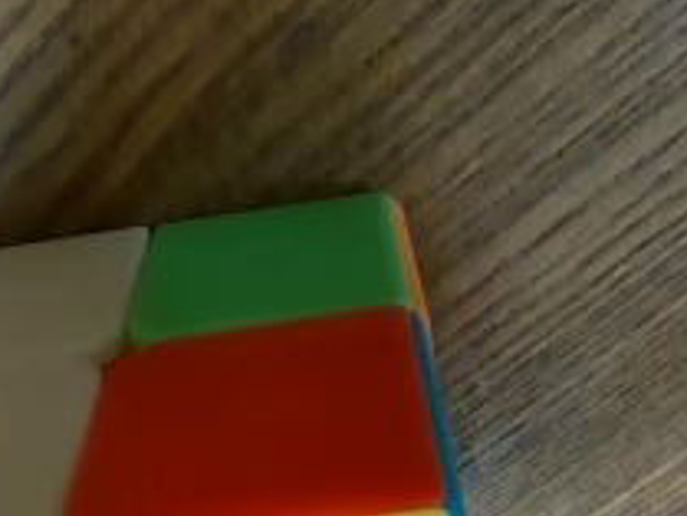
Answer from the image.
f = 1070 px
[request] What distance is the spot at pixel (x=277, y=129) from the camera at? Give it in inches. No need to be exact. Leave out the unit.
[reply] 4
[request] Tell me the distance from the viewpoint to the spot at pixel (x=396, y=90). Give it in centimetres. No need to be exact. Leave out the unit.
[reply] 11
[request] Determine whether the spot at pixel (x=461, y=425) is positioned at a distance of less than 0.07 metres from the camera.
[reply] no
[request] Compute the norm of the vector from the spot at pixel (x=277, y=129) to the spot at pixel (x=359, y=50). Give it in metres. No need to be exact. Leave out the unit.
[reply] 0.01
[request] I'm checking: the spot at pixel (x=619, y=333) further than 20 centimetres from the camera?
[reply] no
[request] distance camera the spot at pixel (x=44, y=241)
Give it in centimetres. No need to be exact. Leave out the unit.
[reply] 11
